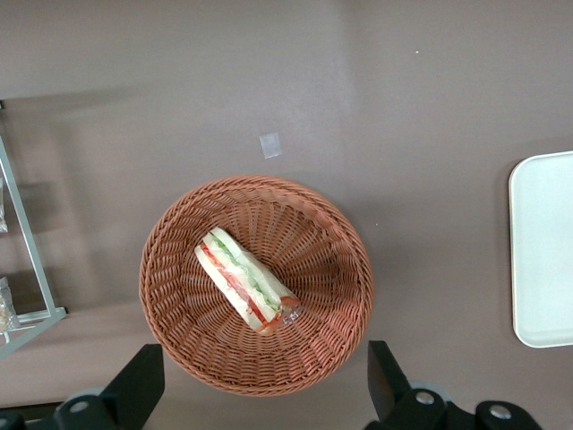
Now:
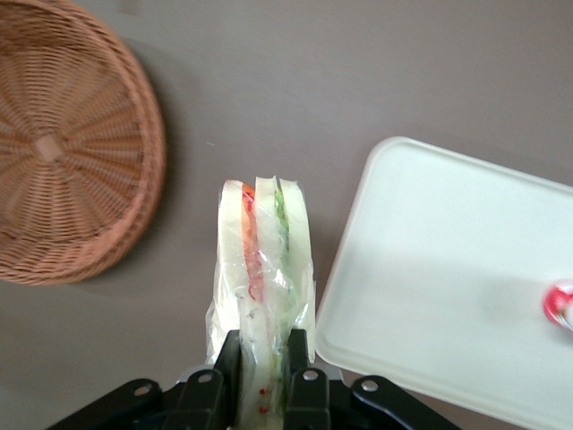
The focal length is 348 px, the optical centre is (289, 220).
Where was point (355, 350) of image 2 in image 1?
[552, 328]
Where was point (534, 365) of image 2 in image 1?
out of view
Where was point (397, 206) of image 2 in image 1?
[543, 208]
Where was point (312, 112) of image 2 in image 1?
[447, 167]
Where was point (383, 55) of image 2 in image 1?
[487, 101]
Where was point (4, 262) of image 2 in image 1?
[269, 379]
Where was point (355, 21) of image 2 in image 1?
[456, 86]
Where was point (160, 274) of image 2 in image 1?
[374, 336]
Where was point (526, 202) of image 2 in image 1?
out of view
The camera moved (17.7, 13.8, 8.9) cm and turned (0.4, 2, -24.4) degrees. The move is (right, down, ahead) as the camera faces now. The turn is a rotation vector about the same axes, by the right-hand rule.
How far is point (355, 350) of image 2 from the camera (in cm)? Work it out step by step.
In image 1: (552, 328)
Lens distortion: small
Corrected for the turn = (552, 328) rotated by (-0.4, -2, 24.4) degrees = (468, 423)
Disparity in x = 468 - 355 = 113 px
Pixels from centre = 468 - 289 = 179 px
Depth = (focal length × move right - pixels from centre × move ahead) / disparity = (348 × 17.7 - 179 × 8.9) / 113 = (6159.6 - 1593.1) / 113 = 4566.5 / 113 = 40.4 cm
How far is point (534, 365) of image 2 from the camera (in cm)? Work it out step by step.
In image 1: out of view, so can't triangulate
Depth by eye ≈ 38.7 cm
